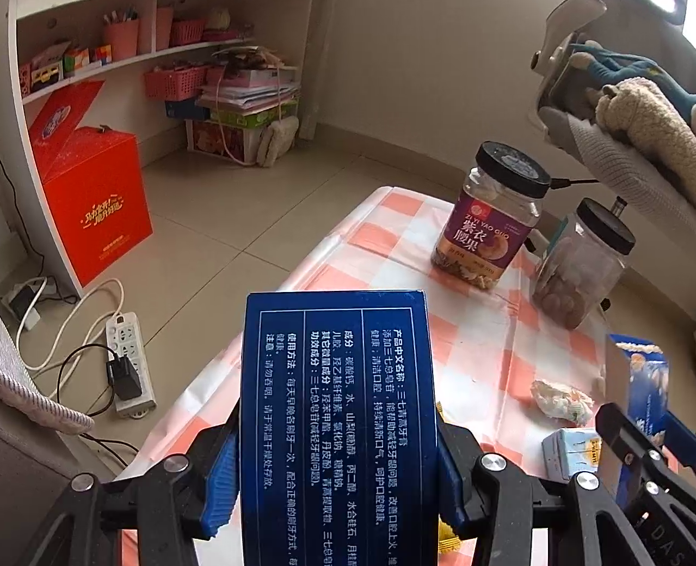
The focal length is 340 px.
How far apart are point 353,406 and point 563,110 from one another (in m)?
0.861

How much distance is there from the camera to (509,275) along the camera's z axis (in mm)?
445

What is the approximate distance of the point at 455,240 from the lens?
39.1 cm

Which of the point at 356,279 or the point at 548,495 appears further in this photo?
the point at 356,279

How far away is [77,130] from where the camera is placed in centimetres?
63.3

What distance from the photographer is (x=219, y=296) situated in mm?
677

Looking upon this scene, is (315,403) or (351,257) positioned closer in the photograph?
(315,403)

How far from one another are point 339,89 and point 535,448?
4.151 ft

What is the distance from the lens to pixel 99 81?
0.449 meters

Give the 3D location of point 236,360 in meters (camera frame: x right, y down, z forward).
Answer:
(-0.099, 0.068, 0.282)

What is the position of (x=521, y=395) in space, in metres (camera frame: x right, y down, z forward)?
(0.184, 0.114, 0.305)

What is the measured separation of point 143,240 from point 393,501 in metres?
0.889

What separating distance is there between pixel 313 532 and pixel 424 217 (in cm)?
48.1

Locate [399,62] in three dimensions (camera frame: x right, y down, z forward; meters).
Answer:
(0.188, -0.784, 0.996)

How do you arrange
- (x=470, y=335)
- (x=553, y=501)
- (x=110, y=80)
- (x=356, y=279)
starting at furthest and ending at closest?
(x=110, y=80) → (x=356, y=279) → (x=470, y=335) → (x=553, y=501)

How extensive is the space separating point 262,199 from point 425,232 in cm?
63.9

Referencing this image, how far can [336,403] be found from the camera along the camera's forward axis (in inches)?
3.44

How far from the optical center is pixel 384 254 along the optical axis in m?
0.427

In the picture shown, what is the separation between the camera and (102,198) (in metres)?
0.582

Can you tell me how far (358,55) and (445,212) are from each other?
0.878m

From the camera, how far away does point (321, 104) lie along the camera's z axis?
119.5cm

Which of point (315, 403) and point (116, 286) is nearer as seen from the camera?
point (315, 403)

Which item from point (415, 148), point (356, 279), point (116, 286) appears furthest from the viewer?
point (415, 148)
